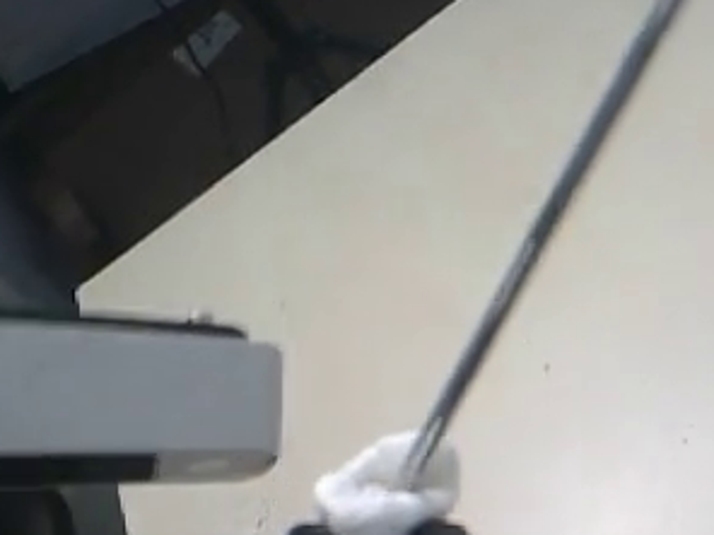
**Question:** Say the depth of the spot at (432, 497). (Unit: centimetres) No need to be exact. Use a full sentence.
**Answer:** Looking through the camera, the spot at (432, 497) is about 12 centimetres away.

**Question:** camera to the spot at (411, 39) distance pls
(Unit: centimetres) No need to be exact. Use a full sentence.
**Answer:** Looking through the camera, the spot at (411, 39) is about 91 centimetres away.

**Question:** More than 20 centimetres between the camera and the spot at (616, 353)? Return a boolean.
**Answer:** True

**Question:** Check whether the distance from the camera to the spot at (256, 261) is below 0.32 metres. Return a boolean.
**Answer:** False

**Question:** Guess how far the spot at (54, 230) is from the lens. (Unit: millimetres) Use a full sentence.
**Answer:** Along the camera's viewing axis, the spot at (54, 230) is 1955 millimetres out.

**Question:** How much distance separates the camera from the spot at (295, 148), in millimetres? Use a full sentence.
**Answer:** The spot at (295, 148) lies at roughly 882 millimetres from the camera.

